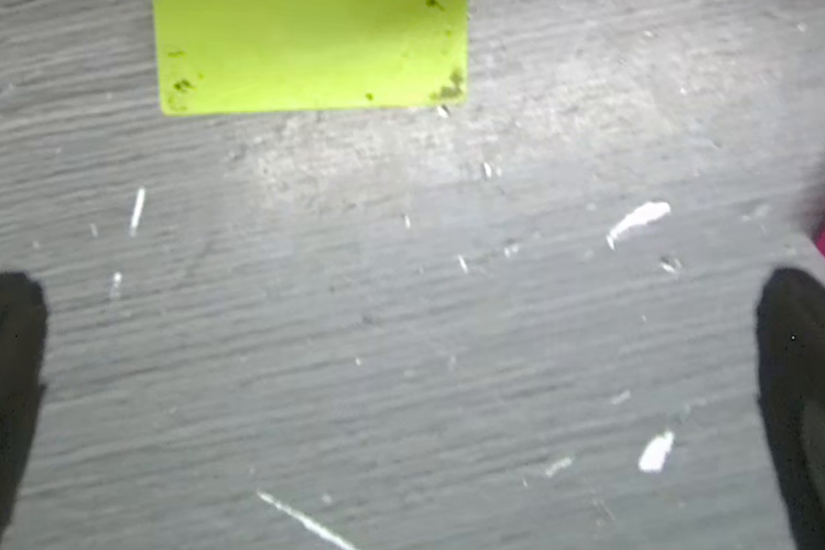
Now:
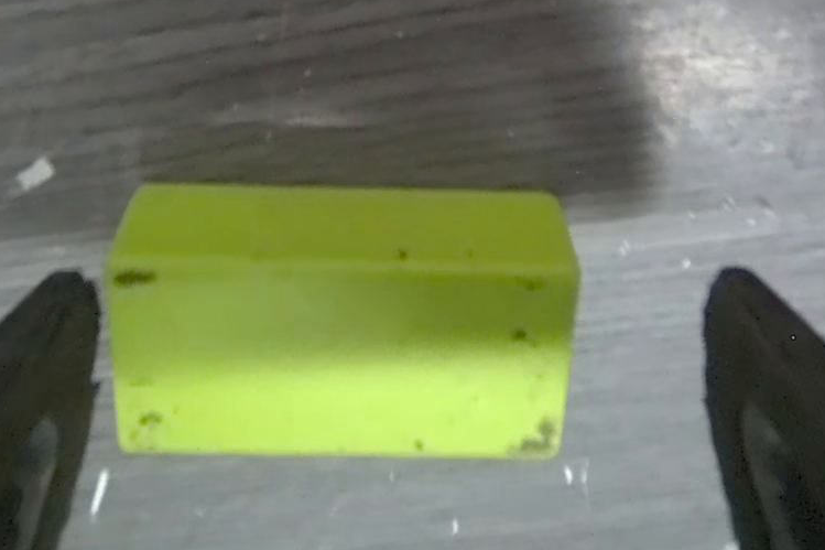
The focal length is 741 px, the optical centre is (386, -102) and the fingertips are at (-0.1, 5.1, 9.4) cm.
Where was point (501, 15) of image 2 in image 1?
out of view
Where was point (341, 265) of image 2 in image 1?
out of view
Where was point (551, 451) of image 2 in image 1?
[462, 98]
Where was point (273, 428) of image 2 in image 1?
[269, 89]
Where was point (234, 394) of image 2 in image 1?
[240, 63]
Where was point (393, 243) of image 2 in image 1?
out of view
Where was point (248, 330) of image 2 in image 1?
[249, 13]
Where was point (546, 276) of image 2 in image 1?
out of view
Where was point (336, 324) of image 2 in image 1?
[309, 4]
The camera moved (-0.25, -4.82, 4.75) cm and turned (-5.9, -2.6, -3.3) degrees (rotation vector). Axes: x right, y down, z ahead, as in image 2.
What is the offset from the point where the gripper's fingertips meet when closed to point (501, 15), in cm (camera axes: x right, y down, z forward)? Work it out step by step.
Match in image 1: out of view, so can't triangulate
Depth by eye ≈ 10.0 cm
Right of the camera = (x − centre x) × depth ÷ focal length = (501 − 386) × 10.0 ÷ 741 = 1.6 cm
Down from the camera = (y − centre y) × depth ÷ focal length = (15 − (-102)) × 10.0 ÷ 741 = 1.6 cm
From the fingertips = (right, down, depth) − fingertips = (1.6, 1.6, 10.0) − (-0.1, 5.1, 9.4) = (1.7, -3.5, 0.6) cm
Would the fingertips close on that exact spot? no
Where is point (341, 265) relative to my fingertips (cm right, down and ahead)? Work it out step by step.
Match in image 1: out of view, so can't triangulate
Depth by eye ≈ 9.3 cm
Right of the camera ≈ -0.6 cm
Down from the camera ≈ 4.3 cm
From the fingertips = (right, down, depth) − fingertips = (-0.6, 4.3, 9.3) − (-0.1, 5.1, 9.4) = (-0.5, -0.8, -0.1) cm
Would the fingertips close on that exact spot? yes
